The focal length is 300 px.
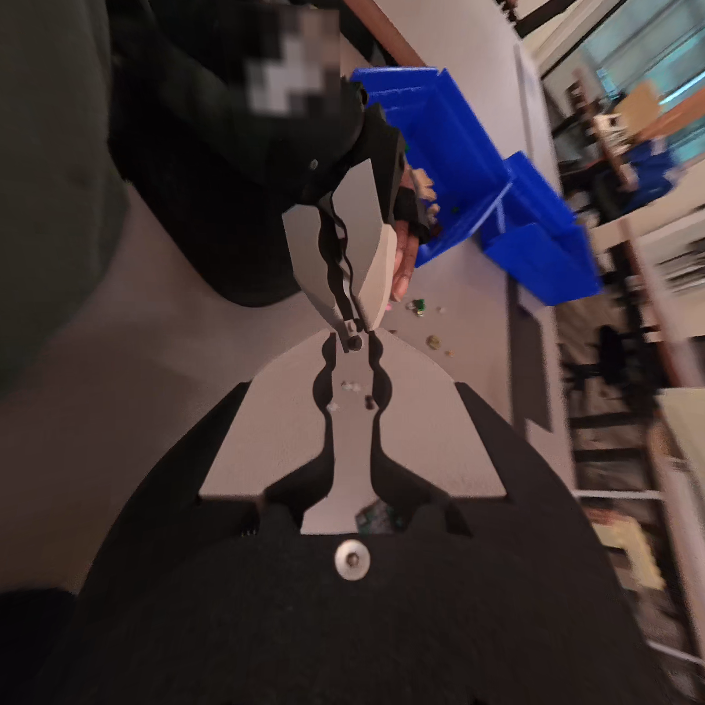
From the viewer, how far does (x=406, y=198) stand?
0.173 meters

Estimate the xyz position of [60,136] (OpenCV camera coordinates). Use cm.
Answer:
(-14.1, -10.4, 14.3)

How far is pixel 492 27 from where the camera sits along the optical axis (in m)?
1.049

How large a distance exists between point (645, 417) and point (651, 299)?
0.613 m

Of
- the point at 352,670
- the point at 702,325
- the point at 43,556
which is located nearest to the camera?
the point at 352,670

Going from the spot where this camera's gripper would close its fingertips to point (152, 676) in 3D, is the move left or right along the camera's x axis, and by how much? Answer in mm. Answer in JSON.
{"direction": "left", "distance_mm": 26}

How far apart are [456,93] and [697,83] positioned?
22.443 feet

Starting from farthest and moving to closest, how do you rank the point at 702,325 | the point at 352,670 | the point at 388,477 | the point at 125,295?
the point at 702,325
the point at 125,295
the point at 388,477
the point at 352,670

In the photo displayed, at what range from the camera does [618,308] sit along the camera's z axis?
4.286 meters

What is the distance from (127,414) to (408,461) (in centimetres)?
21.0

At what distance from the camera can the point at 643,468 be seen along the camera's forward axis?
53.73 inches

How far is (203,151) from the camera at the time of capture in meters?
0.273

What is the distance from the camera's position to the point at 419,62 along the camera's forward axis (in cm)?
54.4

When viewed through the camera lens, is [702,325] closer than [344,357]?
No

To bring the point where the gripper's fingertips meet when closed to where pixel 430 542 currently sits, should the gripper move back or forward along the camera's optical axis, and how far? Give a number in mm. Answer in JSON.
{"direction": "back", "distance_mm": 92}

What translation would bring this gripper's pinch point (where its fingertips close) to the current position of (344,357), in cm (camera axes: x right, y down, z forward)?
(-0.9, 1.4, 17.4)

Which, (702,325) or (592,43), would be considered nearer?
(702,325)

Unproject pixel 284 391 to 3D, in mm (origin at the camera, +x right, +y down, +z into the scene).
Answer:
(-21, 12, 91)

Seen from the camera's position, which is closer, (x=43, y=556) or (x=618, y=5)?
(x=43, y=556)

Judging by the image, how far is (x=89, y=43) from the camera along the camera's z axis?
14.4 centimetres

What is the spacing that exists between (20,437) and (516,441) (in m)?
0.250

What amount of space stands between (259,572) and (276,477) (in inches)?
0.79

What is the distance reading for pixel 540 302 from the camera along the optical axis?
0.699m

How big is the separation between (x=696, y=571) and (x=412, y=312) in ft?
1.237

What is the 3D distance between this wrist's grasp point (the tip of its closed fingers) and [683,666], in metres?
2.653

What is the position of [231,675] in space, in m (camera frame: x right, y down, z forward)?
(-0.016, 0.042, 0.038)

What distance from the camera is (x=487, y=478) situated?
6.7 centimetres
